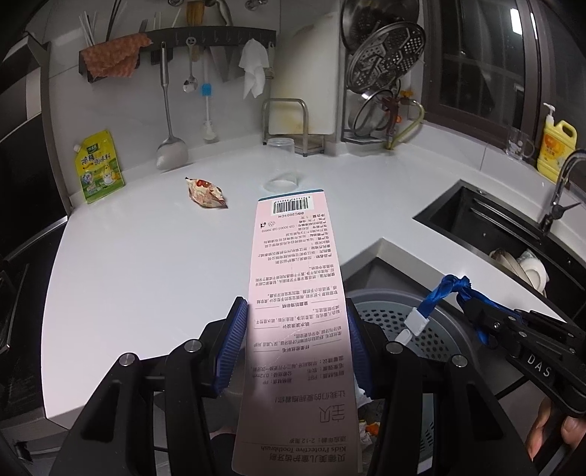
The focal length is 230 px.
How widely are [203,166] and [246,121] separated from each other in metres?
0.242

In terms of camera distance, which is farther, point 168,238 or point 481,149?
point 481,149

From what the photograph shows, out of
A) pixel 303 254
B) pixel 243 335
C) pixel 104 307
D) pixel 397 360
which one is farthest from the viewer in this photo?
pixel 104 307

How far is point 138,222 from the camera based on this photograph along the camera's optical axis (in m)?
0.348

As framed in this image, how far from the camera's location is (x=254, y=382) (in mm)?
88

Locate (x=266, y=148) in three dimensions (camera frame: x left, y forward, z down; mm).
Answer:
(87, 729, -302)

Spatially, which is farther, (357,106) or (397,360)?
(357,106)

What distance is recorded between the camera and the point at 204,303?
0.217 meters

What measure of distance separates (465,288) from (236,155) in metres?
0.672

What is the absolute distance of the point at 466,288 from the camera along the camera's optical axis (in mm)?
154

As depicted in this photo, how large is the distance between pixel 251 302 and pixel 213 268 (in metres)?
0.154

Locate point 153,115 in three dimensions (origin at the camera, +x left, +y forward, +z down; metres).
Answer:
(0.391, 0.496, -0.348)

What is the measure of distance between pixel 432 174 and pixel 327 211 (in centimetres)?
60.6

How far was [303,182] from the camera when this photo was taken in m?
0.477

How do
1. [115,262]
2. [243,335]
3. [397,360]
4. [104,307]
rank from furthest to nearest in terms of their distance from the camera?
[115,262] > [104,307] > [243,335] > [397,360]

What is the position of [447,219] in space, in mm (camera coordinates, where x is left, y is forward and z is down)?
(-409, 508, -52)

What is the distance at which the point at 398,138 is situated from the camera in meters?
0.748

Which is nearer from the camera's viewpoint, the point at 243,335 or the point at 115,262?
the point at 243,335

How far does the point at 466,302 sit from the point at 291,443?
0.168 m

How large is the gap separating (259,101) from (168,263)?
0.657 metres

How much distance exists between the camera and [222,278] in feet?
0.813

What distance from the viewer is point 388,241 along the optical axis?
0.311 meters

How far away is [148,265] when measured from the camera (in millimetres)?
259
